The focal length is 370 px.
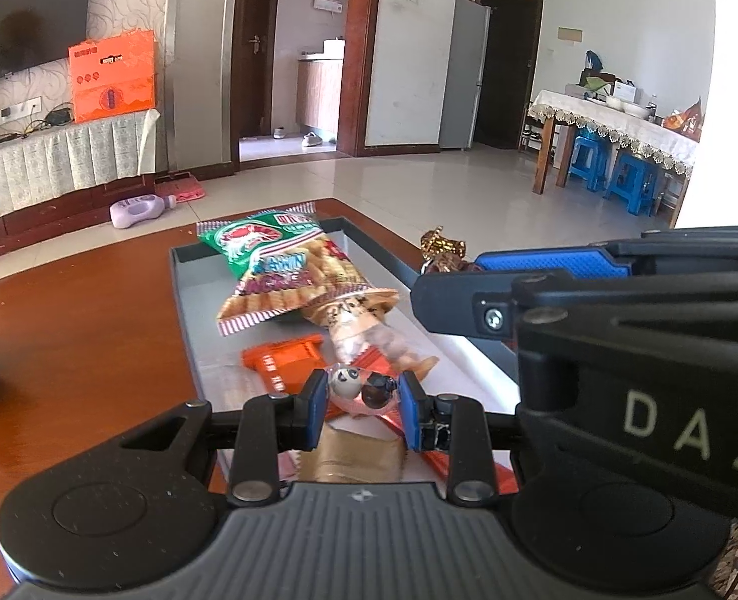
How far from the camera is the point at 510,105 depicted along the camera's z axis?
12.341ft

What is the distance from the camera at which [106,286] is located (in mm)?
293

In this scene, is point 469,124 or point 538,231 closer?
point 538,231

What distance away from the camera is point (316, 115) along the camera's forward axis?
3.134m

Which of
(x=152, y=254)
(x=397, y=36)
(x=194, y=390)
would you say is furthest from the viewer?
(x=397, y=36)

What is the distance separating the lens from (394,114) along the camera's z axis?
266.1cm

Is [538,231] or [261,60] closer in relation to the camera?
[538,231]

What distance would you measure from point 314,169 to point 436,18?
1677 millimetres

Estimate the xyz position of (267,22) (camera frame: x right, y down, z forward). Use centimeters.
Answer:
(-94.6, -258.9, 267.3)

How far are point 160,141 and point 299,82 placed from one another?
6.440ft

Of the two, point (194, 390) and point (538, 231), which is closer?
point (194, 390)

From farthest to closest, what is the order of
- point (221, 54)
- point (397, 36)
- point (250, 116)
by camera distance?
point (250, 116), point (397, 36), point (221, 54)

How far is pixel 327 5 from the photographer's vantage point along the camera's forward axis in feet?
9.377

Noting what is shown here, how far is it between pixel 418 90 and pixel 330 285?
2.968 metres

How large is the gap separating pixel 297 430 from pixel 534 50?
474.6 centimetres

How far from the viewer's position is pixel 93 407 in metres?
0.186

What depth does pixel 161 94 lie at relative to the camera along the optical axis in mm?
1590

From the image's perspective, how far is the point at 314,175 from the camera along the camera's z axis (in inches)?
86.15

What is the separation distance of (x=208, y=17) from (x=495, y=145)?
3.516 m

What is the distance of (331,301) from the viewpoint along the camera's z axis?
0.788 feet

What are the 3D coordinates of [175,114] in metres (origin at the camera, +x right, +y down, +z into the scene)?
(-1.095, -1.045, 1.709)

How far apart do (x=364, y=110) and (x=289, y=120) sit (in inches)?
49.68

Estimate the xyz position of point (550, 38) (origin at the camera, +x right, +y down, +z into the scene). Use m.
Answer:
(2.118, -2.995, 3.123)
